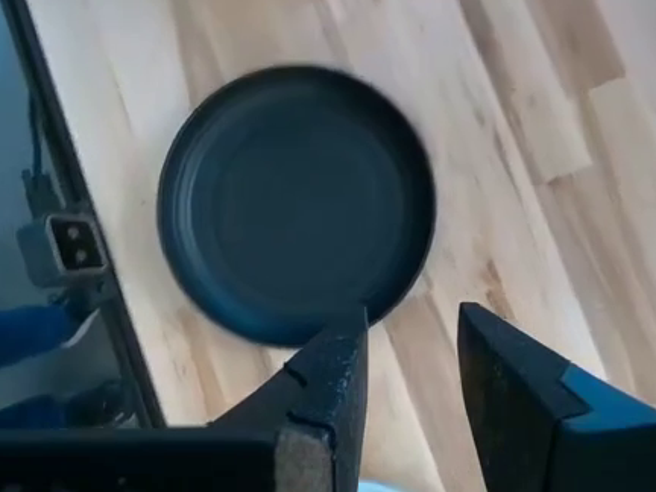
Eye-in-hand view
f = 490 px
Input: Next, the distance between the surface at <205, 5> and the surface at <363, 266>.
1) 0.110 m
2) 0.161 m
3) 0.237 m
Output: 3
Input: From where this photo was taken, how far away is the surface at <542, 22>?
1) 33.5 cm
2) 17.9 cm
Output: 1
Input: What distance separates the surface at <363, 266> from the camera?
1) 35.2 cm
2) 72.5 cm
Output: 1
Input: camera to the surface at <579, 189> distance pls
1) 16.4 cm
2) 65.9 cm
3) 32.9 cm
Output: 3
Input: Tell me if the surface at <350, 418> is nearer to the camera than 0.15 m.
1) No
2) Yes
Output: 2
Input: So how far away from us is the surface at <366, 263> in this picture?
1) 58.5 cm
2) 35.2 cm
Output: 2
